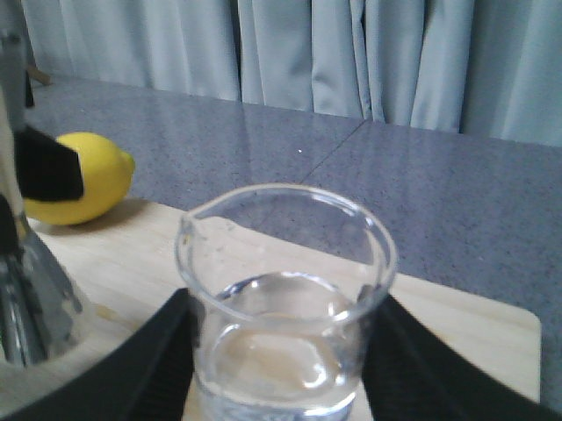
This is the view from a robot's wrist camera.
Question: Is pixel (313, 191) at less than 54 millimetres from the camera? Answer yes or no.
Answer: no

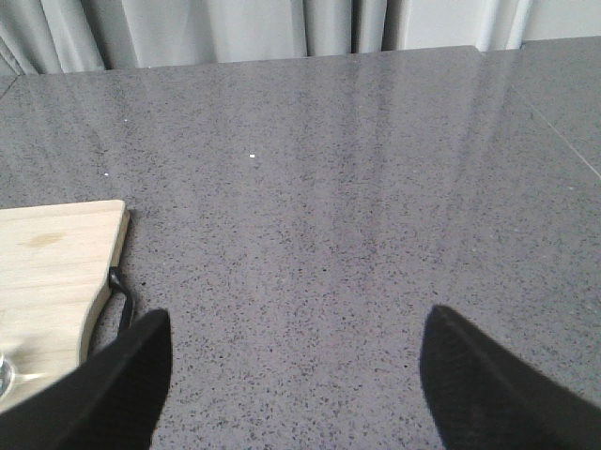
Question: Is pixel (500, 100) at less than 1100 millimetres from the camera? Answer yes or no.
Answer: yes

